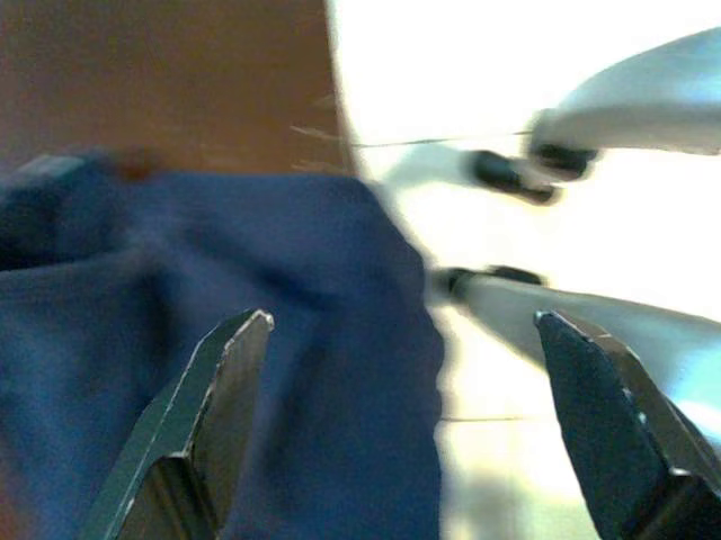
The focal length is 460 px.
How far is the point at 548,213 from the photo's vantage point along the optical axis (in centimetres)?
77.4

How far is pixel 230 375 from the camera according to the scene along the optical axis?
0.085 meters

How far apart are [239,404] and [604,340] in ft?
0.233

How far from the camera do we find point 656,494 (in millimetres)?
66

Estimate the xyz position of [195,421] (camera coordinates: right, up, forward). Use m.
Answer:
(-0.026, -0.024, 0.070)

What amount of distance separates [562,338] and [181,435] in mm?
77

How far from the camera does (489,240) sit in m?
0.783

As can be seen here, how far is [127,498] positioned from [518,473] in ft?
2.861

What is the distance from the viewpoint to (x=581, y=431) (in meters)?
0.088

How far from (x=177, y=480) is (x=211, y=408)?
0.45 inches

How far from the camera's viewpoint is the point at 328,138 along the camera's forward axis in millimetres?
223

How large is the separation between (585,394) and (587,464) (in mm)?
13

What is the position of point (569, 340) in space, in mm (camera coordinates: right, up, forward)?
(43, -15, 96)

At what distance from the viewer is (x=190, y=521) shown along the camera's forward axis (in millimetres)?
72

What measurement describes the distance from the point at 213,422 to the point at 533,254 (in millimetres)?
769

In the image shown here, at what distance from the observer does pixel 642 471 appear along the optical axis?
0.069m

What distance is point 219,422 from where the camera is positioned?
0.077 metres

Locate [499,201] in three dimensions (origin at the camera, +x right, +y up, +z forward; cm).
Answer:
(23.4, 11.1, 78.2)
